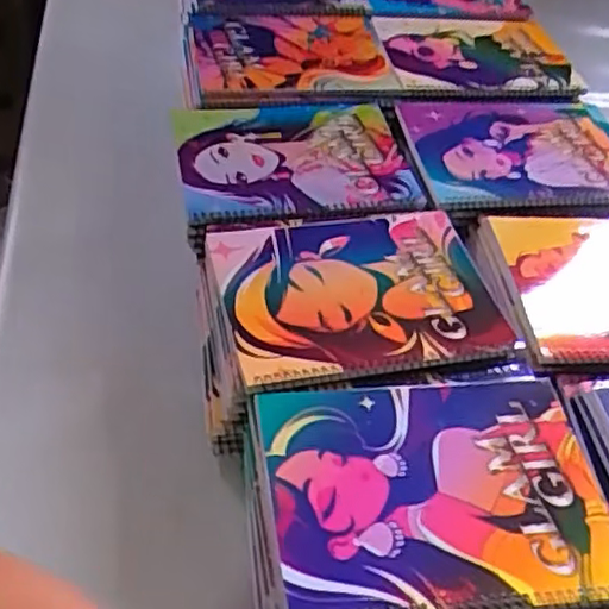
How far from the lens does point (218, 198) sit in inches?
23.71

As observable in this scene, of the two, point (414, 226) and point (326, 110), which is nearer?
point (414, 226)

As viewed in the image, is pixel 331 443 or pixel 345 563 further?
pixel 331 443

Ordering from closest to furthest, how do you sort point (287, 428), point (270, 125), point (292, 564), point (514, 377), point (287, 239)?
point (292, 564)
point (287, 428)
point (514, 377)
point (287, 239)
point (270, 125)

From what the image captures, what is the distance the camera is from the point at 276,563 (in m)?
0.420

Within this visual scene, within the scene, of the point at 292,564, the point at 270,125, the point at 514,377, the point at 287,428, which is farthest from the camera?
the point at 270,125

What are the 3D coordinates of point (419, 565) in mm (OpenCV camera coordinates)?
(62, 141, 421)

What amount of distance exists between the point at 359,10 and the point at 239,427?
0.533 m

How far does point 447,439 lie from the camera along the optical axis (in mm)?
479

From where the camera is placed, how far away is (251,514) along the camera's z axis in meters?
0.484

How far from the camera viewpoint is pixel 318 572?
1.353ft

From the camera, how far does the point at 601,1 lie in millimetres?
1293

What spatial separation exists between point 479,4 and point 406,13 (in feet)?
0.315

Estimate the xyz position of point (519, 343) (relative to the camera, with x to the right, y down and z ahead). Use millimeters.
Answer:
(152, 27, 545)

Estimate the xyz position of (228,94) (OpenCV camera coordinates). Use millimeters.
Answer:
(-71, -198, 712)

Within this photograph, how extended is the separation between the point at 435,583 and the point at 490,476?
8.0cm

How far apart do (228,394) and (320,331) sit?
77 mm

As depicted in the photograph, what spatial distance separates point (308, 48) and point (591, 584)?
0.554 m

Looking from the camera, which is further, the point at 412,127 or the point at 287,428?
the point at 412,127

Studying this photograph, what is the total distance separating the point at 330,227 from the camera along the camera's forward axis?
0.596 metres

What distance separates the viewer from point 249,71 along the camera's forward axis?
0.730 metres

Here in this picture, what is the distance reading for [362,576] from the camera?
0.413 metres
